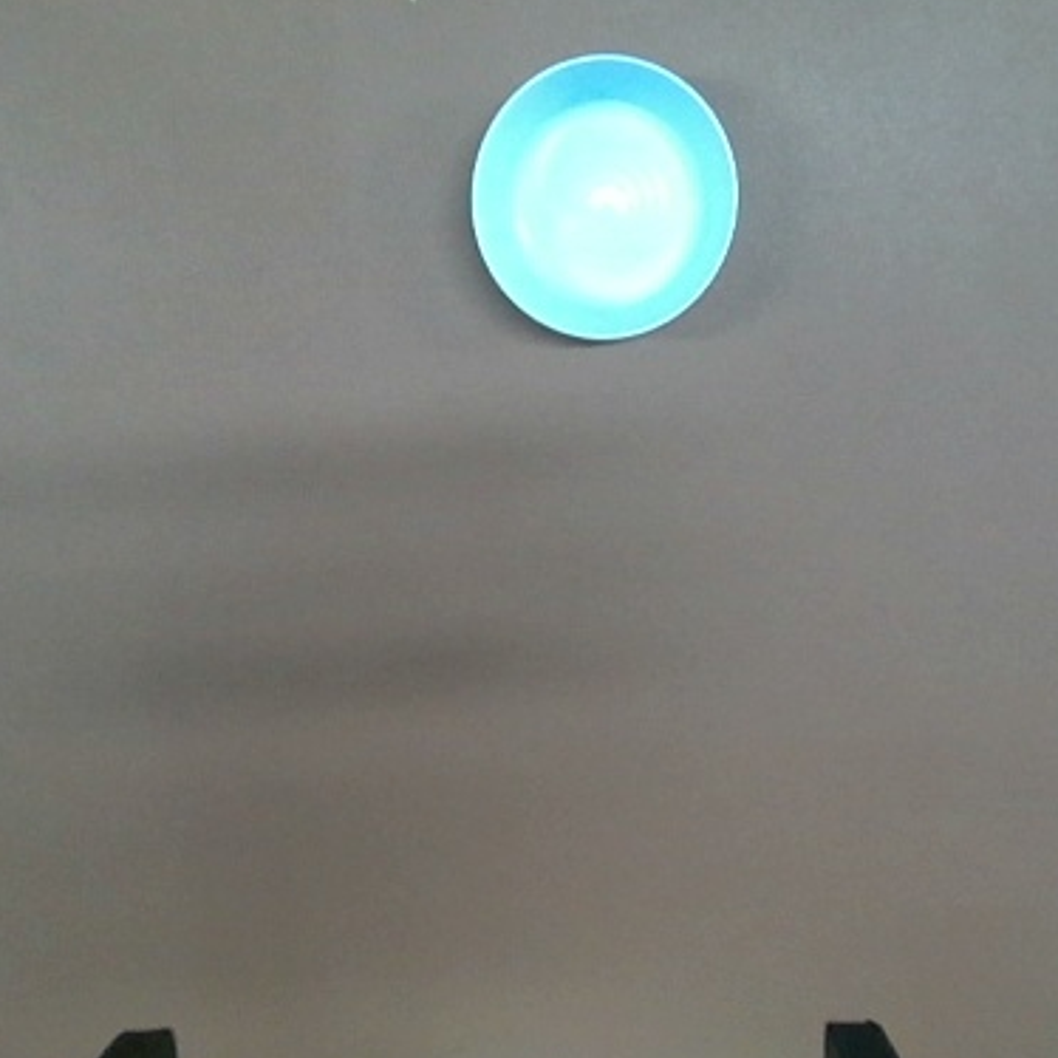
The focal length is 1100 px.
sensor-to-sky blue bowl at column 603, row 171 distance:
51.6 cm
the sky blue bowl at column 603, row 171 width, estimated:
12.0 cm
